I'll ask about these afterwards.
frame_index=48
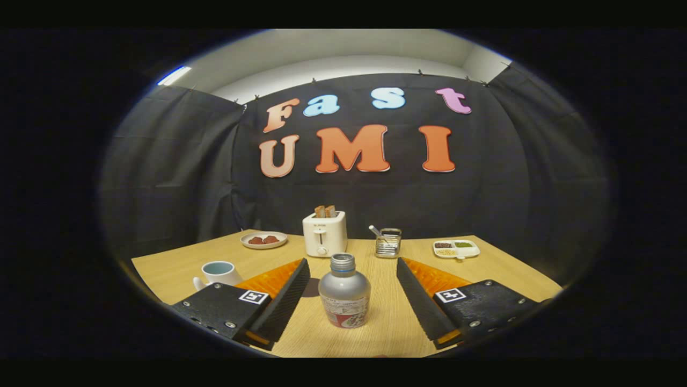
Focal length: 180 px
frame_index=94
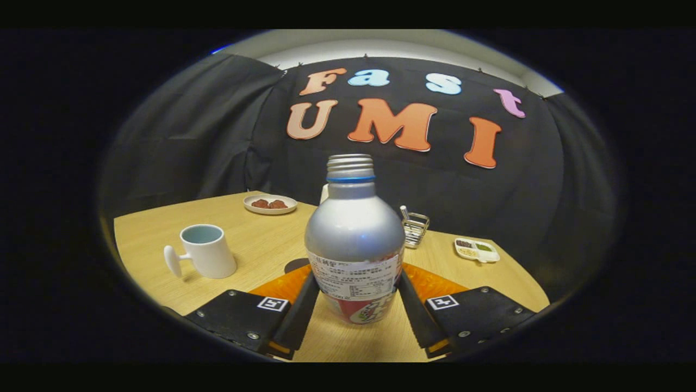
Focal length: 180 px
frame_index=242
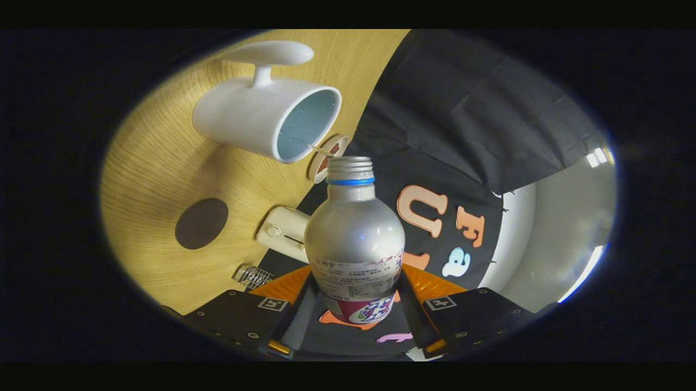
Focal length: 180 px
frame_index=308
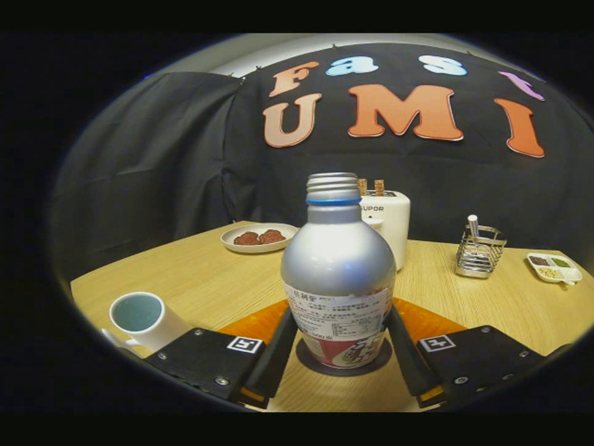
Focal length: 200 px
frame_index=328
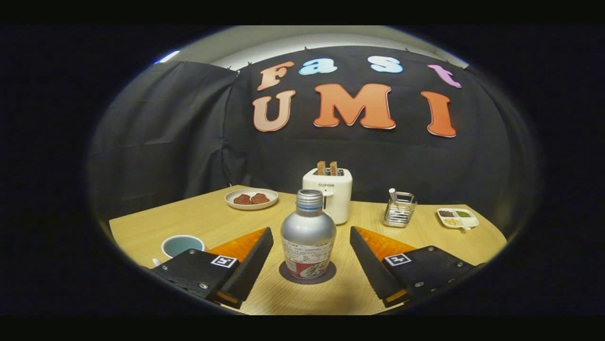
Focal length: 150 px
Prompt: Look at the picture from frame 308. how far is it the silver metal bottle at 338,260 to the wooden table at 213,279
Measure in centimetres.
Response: About 34.3 centimetres

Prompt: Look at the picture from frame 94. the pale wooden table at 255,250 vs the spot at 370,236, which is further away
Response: The pale wooden table at 255,250

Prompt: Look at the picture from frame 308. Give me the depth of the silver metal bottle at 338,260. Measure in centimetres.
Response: About 9.0 centimetres

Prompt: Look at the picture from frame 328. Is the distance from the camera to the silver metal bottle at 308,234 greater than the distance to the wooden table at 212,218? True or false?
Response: False

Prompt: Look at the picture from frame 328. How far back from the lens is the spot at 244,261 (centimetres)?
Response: About 8.4 centimetres

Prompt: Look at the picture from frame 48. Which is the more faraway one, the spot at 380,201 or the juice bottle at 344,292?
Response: The spot at 380,201

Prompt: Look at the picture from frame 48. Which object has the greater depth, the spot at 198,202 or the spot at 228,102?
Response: The spot at 228,102

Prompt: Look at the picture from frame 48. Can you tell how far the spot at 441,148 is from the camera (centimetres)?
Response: About 74.9 centimetres

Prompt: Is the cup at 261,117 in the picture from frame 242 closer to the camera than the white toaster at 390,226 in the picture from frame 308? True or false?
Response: True

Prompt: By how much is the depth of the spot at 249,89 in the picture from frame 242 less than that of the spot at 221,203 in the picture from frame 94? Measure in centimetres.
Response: 49.0 centimetres

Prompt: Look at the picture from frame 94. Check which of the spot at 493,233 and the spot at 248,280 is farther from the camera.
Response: The spot at 493,233

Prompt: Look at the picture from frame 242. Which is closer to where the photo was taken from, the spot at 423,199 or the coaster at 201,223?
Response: The coaster at 201,223

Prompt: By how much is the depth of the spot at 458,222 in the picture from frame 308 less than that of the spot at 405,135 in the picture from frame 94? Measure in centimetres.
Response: 21.5 centimetres

